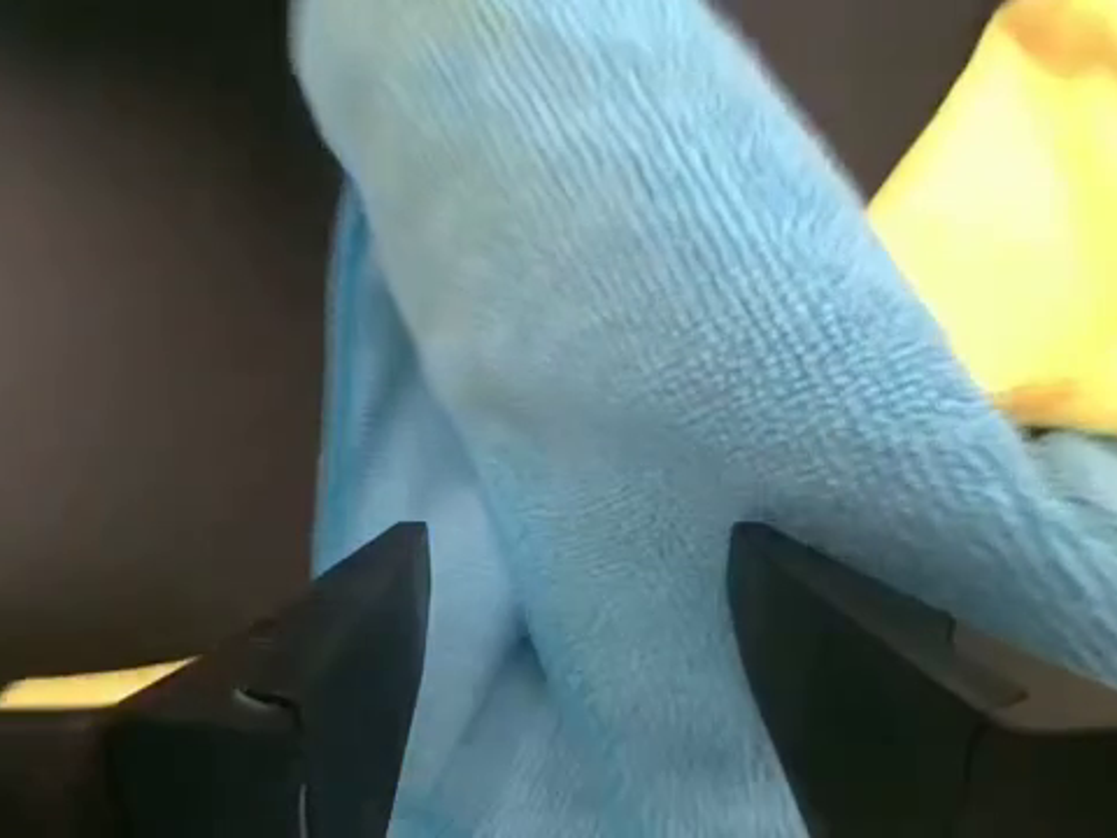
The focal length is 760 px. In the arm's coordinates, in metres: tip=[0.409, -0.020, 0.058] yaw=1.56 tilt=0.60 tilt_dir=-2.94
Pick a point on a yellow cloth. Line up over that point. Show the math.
Yellow cloth: at (1064, 201)
Where the gripper would land: (590, 556)
Gap right in the image ≈ 0.101 m
Gap up in the image ≈ 0.077 m
Image right, in the arm's axes = (cos(yaw), sin(yaw)) = (cos(1.56), sin(1.56)) = (0.011, 1.000)
Image up, in the arm's axes = (-sin(yaw), cos(yaw)) = (-1.000, 0.011)
Move = gap right · image right + gap up · image up = 0.101 · (0.011, 1.000) + 0.077 · (-1.000, 0.011) = (-0.076, 0.102) m
New position = tip + move = (0.409, -0.020) + (-0.076, 0.102) = (0.333, 0.082) m
Length of the move = √((-0.076)² + 0.102²) = 0.127 m
Lined up already (within 0.02 m)? 0.127 ≥ 0.02, so no
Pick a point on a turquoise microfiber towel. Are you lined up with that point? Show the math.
Turquoise microfiber towel: at (641, 364)
Where the gripper would land: (590, 556)
Gap right in the image ≈ 0.008 m
Gap up in the image ≈ 0.026 m
Image right, in the arm's axes = (cos(yaw), sin(yaw)) = (cos(1.56), sin(1.56)) = (0.011, 1.000)
Image up, in the arm's axes = (-sin(yaw), cos(yaw)) = (-1.000, 0.011)
Move = gap right · image right + gap up · image up = 0.008 · (0.011, 1.000) + 0.026 · (-1.000, 0.011) = (-0.026, 0.008) m
New position = tip + move = (0.409, -0.020) + (-0.026, 0.008) = (0.383, -0.012) m
Length of the move = √((-0.026)² + 0.008²) = 0.027 m
Lined up (within 0.02 m)? 0.027 ≥ 0.02, so no
